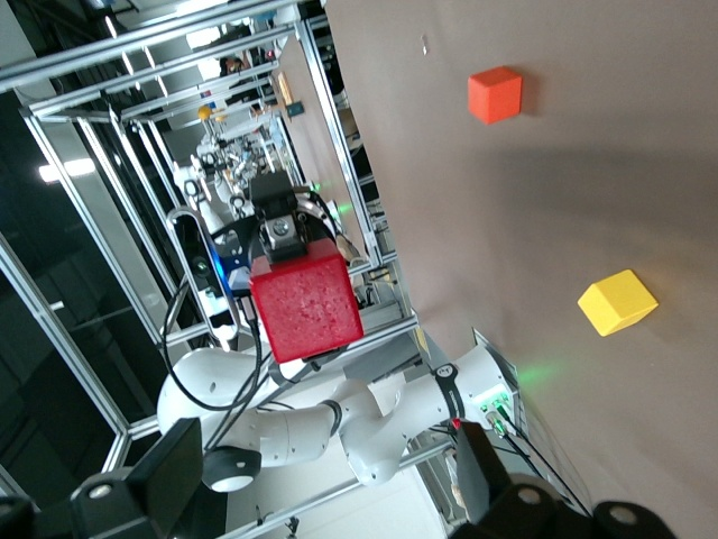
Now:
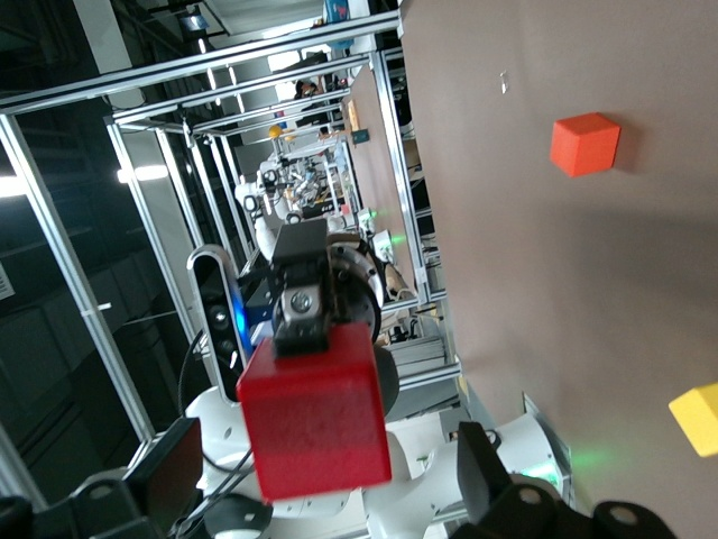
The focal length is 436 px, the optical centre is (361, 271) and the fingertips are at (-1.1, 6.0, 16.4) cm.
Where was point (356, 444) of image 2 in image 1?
[337, 312]
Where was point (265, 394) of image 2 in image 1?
[269, 284]
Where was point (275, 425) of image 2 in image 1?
[279, 305]
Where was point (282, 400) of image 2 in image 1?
[282, 287]
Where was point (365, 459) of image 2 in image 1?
[344, 322]
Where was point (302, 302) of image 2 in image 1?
[281, 227]
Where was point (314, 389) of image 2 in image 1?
[304, 275]
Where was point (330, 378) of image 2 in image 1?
[314, 266]
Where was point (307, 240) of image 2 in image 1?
[277, 184]
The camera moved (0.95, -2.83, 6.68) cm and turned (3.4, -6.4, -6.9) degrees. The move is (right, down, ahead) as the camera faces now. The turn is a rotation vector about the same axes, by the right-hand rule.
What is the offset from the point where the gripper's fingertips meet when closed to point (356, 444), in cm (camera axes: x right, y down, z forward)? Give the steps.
In image 1: (337, 312)
Lens distortion: small
Without the rotation = (337, 312) rotated by (-3.4, 6.4, 6.9) degrees = (379, 338)
Shift in y = 338 - 444 = -106 px
Pixels from centre = 338 - 271 = 67 px
Depth = (focal length * move down - pixels from centre * move ahead) / shift = (436 * (-2.83) - 67 * 6.68) / (-106) = (-1233.88 - 447.56) / (-106) = -1681.44 / (-106) = 15.9 cm
Right of the camera = (x - centre x) * depth / focal length = (356 - 361) * 15.9 / 436 = -0.2 cm
Down from the camera = (y - centre y) * depth / focal length = (444 - 271) * 15.9 / 436 = 6.3 cm
Offset = (right, down, depth) - fingertips = (-0.2, 6.3, 15.9) - (-1.1, 6.0, 16.4) = (0.9, 0.3, -0.5) cm
Between the fingers? yes
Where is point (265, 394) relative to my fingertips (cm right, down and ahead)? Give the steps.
In image 1: (269, 284)
Lens distortion: small
Without the rotation = (269, 284) rotated by (-3.4, 6.4, 6.9) degrees = (316, 301)
Shift in y = 301 - 394 = -93 px
Pixels from centre = 301 - 271 = 30 px
Depth = (focal length * move down - pixels from centre * move ahead) / shift = (436 * (-2.83) - 30 * 6.68) / (-93) = (-1233.88 - 200.4) / (-93) = -1434.28 / (-93) = 15.4 cm
Right of the camera = (x - centre x) * depth / focal length = (265 - 361) * 15.4 / 436 = -3.4 cm
Down from the camera = (y - centre y) * depth / focal length = (394 - 271) * 15.4 / 436 = 4.3 cm
Offset = (right, down, depth) - fingertips = (-3.4, 4.3, 15.4) - (-1.1, 6.0, 16.4) = (-2.3, -1.7, -1.0) cm
Between the fingers? maybe
